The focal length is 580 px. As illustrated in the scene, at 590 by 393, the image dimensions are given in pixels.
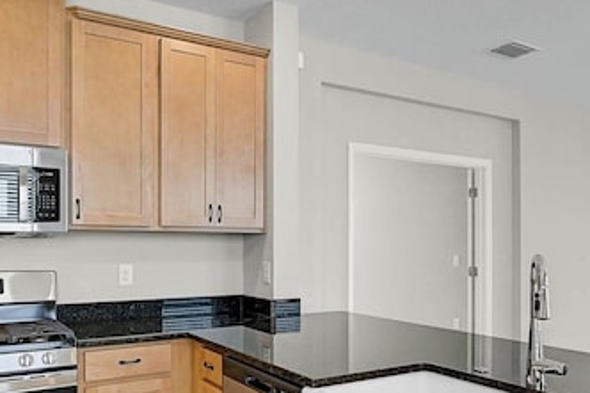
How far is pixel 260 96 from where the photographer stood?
3443mm

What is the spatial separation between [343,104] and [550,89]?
2.20 m

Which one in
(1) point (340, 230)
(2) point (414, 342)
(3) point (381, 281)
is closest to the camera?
(2) point (414, 342)

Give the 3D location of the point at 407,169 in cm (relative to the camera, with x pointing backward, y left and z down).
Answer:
(-562, -107, -24)

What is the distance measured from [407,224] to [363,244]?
0.47m

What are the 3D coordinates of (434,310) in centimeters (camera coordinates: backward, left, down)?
(-520, -126, 104)

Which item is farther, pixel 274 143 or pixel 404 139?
pixel 404 139

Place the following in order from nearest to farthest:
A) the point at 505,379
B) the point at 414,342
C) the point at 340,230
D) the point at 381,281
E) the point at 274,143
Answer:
the point at 505,379 < the point at 414,342 < the point at 274,143 < the point at 340,230 < the point at 381,281

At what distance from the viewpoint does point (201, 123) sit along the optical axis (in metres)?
3.22

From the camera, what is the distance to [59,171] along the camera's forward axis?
2716 millimetres

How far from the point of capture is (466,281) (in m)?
5.14

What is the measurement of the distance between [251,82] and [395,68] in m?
1.50

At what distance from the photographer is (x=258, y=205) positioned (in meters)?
3.38

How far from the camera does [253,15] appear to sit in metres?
3.62

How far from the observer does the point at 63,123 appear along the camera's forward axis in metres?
2.78

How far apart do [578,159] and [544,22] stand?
99.4 inches

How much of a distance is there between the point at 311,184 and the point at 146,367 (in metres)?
1.82

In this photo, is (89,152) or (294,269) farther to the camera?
(294,269)

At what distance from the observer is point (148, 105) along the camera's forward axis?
3.06 metres

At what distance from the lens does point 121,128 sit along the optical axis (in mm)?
2978

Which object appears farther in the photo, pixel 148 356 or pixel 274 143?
pixel 274 143

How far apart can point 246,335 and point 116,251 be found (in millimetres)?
1018

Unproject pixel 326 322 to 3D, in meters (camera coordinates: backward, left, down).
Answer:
(-3.14, -0.17, 0.70)
